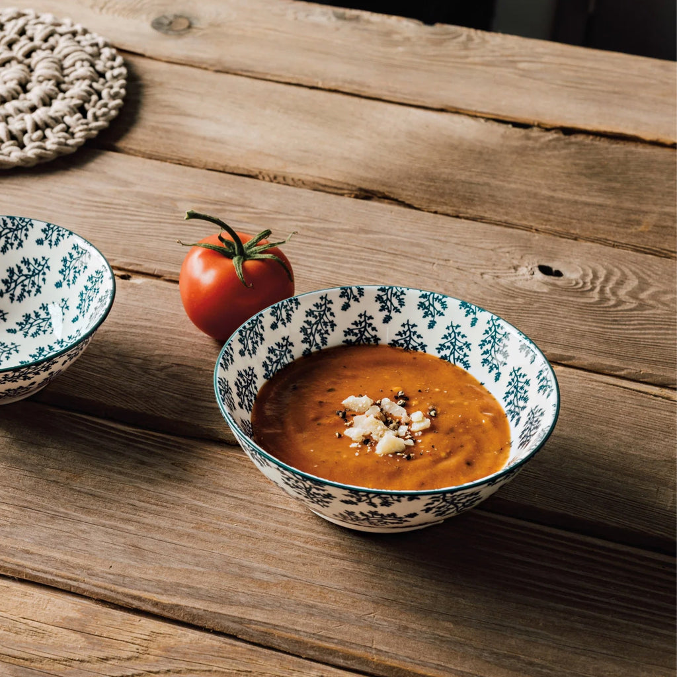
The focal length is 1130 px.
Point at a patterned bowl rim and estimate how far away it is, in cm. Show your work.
Position in the image: (389, 492)
Opposite edges: (216, 390), (555, 425)
Apparent size = sqrt((555 - 216)^2 + (425 - 390)^2) = 341 px
Actual size: about 16.7 cm
Distance = focal length * actual size / apparent size = 1130 * 16.7 / 341 = 55.3 cm
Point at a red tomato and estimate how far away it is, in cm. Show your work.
Position in the image: (225, 283)
Opposite edges: (181, 300), (288, 262)
Apparent size = sqrt((288 - 181)^2 + (300 - 262)^2) = 114 px
Actual size: about 7.1 cm
Distance = focal length * actual size / apparent size = 1130 * 7.1 / 114 = 70.4 cm
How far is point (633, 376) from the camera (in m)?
0.729
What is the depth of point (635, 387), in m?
0.721
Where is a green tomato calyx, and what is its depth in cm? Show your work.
Position in the image: (238, 246)
Opposite edges: (186, 219), (290, 272)
Apparent size = sqrt((290 - 186)^2 + (272 - 219)^2) = 117 px
Actual size: about 7.3 cm
Distance = focal length * actual size / apparent size = 1130 * 7.3 / 117 = 70.5 cm
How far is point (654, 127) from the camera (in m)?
0.985
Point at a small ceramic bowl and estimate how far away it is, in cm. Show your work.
Position in the image: (409, 332)
Opposite edges: (214, 375), (558, 402)
Apparent size = sqrt((558 - 214)^2 + (402 - 375)^2) = 345 px
Actual size: about 19.8 cm
Distance = focal length * actual size / apparent size = 1130 * 19.8 / 345 = 64.9 cm
